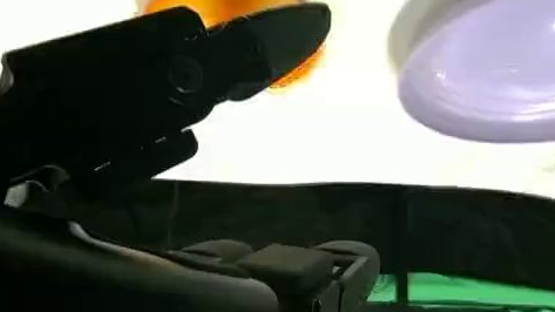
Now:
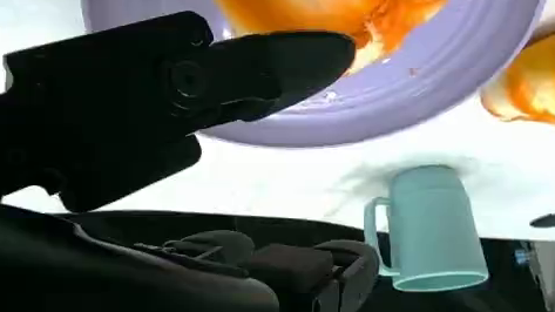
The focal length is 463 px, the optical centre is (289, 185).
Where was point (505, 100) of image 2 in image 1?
out of view
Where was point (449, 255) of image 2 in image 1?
out of view
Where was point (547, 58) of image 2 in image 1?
out of view
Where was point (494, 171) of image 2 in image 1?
out of view
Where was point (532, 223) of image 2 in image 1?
out of view
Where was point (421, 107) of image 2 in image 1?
out of view
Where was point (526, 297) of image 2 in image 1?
out of view
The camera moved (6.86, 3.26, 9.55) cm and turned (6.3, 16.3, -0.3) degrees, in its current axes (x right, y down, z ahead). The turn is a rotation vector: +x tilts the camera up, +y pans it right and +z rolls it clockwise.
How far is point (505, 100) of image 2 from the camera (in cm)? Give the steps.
Same point in image 1: out of view, so can't triangulate
Depth ≈ 25.7 cm
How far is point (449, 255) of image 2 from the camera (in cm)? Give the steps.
Same point in image 1: out of view, so can't triangulate
Depth ≈ 35.7 cm
